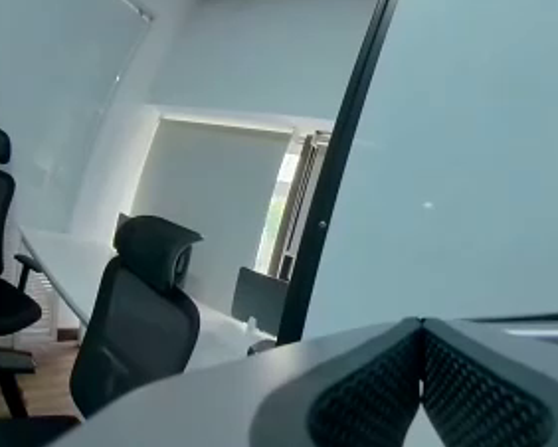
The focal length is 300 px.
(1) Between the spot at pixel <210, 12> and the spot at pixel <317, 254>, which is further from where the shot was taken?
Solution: I'd go with the spot at pixel <210, 12>.
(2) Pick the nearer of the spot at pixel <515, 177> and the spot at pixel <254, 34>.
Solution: It's the spot at pixel <515, 177>.
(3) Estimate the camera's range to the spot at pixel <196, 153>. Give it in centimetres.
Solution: Roughly 200.5 cm.
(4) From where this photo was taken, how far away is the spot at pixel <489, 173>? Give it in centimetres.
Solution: It's roughly 19.9 cm from the lens.
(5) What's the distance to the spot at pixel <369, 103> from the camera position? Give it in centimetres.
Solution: Roughly 24.9 cm.
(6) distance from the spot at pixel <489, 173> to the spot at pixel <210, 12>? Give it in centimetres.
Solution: About 242.4 cm.
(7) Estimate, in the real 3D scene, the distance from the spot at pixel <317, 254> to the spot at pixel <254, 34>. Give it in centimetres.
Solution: Somewhere around 189.5 cm.
